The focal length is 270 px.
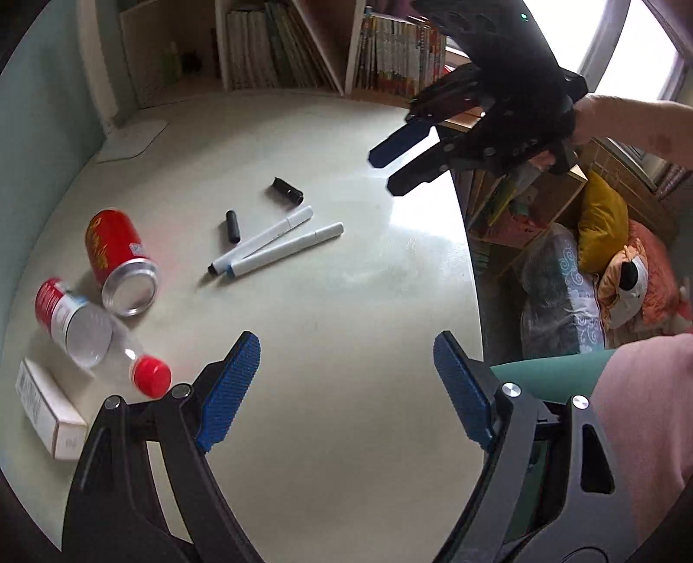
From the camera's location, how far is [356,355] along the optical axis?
20.9 cm

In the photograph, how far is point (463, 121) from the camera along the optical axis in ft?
1.587

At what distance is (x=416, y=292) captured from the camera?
0.801 feet

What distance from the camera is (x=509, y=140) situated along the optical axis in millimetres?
113

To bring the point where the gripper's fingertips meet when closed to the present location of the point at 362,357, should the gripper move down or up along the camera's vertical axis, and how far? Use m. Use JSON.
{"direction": "down", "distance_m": 0.034}

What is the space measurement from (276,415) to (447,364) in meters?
0.142

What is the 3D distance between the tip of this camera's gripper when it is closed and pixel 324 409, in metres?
0.091

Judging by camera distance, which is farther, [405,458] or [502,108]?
[405,458]

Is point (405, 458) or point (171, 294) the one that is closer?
point (405, 458)

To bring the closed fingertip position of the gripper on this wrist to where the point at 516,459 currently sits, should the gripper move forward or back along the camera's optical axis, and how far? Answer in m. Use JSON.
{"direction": "back", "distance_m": 0.087}

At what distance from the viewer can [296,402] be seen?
0.185 metres

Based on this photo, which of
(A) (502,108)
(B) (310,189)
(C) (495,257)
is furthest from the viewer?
(C) (495,257)

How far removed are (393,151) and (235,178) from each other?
207 millimetres

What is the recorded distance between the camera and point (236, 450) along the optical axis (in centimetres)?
15.8

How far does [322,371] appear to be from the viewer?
20.0 centimetres

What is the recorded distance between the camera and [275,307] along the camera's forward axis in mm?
221

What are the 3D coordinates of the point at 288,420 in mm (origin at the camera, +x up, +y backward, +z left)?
(-113, -177, 44)

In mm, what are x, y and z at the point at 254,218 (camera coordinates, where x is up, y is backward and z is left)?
(57, -265, 97)

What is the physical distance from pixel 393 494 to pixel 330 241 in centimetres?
23.9

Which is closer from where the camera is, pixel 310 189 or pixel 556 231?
pixel 310 189

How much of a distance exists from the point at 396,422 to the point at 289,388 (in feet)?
0.291

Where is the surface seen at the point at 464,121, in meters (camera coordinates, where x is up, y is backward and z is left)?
(0.338, -0.486, -0.262)

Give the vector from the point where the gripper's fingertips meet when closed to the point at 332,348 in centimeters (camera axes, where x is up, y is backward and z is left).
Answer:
(-2.7, -8.0, 1.1)

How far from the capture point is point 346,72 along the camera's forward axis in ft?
1.315

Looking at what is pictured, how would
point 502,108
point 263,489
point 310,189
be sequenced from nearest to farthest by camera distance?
point 502,108, point 263,489, point 310,189

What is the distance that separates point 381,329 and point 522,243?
836 millimetres

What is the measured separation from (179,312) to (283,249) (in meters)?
0.115
